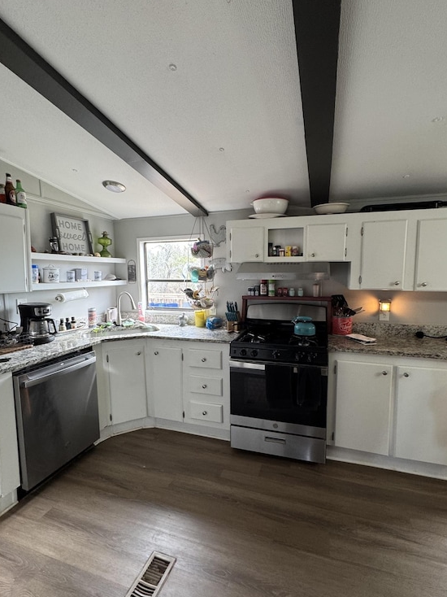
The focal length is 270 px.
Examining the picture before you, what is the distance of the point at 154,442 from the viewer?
2643 mm

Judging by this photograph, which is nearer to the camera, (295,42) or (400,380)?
(295,42)

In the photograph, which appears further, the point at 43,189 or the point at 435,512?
the point at 43,189

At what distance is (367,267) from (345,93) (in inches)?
54.2

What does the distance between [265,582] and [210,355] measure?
5.09ft

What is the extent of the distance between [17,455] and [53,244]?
1.85m

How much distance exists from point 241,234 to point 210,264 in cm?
63

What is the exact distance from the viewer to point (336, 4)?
99 cm

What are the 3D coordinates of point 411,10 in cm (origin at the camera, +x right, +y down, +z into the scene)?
(76, -115, 106)

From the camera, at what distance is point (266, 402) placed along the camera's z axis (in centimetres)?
233

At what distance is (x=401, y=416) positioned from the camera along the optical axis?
208cm

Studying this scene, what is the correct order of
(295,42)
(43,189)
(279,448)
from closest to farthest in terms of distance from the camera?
(295,42), (279,448), (43,189)

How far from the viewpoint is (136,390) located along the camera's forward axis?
2809 millimetres

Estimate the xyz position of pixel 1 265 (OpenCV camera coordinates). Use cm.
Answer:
(-172, -26, 223)

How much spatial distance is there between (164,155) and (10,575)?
2723 mm

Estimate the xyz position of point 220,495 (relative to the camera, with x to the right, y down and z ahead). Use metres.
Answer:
(-0.01, 1.41, 1.97)

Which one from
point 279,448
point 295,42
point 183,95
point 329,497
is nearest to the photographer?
point 295,42

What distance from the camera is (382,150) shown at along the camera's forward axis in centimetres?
187

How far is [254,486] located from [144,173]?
2617mm

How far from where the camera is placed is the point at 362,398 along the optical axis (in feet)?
7.17

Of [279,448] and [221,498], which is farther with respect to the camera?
[279,448]

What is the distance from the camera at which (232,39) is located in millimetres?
1280

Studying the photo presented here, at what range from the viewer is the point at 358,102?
1498 millimetres
